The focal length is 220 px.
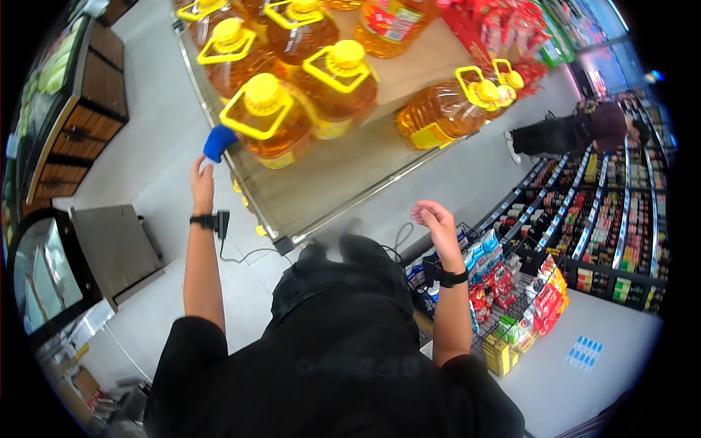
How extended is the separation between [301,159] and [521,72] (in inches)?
38.45

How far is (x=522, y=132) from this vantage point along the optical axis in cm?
152.5

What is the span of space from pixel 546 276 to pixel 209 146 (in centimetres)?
150.4

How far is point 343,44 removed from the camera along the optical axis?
0.288 meters

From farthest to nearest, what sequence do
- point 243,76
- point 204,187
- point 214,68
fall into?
1. point 204,187
2. point 243,76
3. point 214,68

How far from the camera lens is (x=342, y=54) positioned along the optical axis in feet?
0.958

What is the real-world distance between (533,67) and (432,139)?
0.859 meters

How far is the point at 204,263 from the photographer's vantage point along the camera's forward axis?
355 mm

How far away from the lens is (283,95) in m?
0.301

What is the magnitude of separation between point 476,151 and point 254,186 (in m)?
1.972

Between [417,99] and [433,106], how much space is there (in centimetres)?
7.1

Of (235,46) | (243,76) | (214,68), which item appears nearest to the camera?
(235,46)

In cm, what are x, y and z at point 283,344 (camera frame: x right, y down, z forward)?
(-8.5, 19.3, 26.4)

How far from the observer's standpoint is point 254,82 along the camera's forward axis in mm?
264

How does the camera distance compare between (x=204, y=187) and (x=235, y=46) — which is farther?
(x=204, y=187)

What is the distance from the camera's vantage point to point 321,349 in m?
0.255

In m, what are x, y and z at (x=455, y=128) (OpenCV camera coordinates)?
(0.266, -0.189, 0.466)

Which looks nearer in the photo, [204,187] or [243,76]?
[243,76]

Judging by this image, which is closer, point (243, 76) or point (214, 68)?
point (214, 68)

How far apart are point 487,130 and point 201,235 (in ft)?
7.614

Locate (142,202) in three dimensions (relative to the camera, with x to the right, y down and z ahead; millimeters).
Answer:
(-1635, -41, 1261)

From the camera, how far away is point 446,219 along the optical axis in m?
0.417

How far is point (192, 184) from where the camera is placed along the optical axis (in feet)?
1.412
